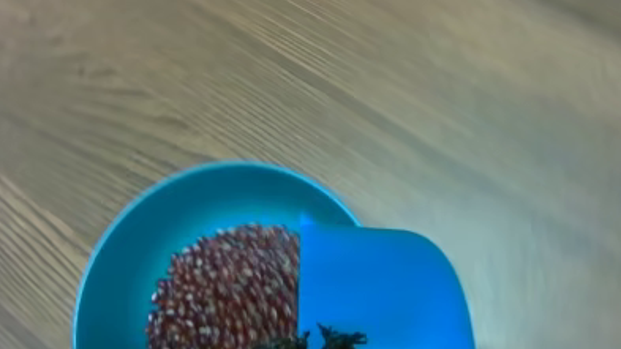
**Question:** Compare the depth of the surface at (270, 273) and the surface at (2, 144). Which is farther?
**Answer:** the surface at (2, 144)

**Question:** Could you check which is nearer to the camera, the surface at (316, 71) or the surface at (288, 318)?
**Answer:** the surface at (288, 318)

**Question:** Measured from the camera, is the surface at (245, 327) farther than the surface at (63, 245)?
**Answer:** no

**Question:** Estimate depth: the surface at (289, 84).
**Answer:** 0.413 m

**Question:** Length of the straight line joining the surface at (288, 318) and the surface at (245, 327)?
**Answer:** 0.026 m

**Question:** What's the distance between the surface at (270, 273) and the surface at (289, 84)?
**Answer:** 0.164 m

**Question:** Judging from the image, how far is the surface at (63, 245) from the surface at (316, 71)?
**Answer:** 0.237 m

